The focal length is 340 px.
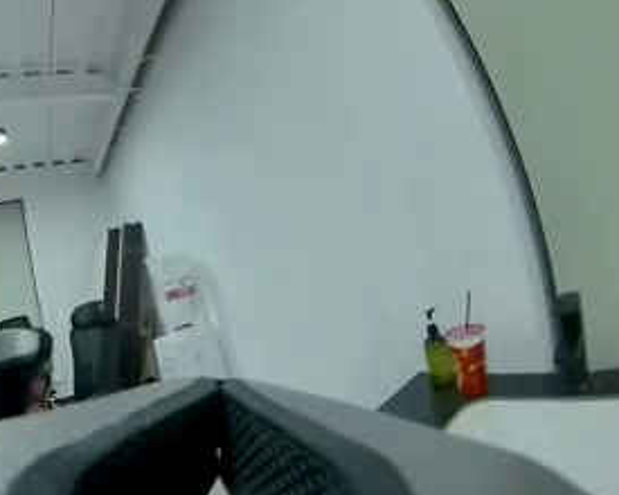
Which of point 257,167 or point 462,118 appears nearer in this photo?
point 462,118

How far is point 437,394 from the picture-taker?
2.451 ft

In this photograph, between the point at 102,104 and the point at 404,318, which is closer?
the point at 404,318

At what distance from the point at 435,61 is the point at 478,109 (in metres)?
0.151

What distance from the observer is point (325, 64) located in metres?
0.975

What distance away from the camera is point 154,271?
5.752 ft

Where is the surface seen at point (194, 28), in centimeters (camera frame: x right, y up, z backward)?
(-54.2, 113.0, -146.0)

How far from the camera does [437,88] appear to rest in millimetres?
760

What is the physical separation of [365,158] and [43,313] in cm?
384.8

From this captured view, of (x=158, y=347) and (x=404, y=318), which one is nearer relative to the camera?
(x=404, y=318)

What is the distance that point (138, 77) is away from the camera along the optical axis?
2147 millimetres

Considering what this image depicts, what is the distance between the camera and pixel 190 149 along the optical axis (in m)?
1.743

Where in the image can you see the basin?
[584, 446]

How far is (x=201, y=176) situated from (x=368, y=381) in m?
1.262

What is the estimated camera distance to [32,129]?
2.357 metres

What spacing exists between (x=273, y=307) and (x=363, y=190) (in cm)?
68.6

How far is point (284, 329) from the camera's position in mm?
1403

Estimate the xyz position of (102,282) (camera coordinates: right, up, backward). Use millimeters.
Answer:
(-1806, -342, -2633)
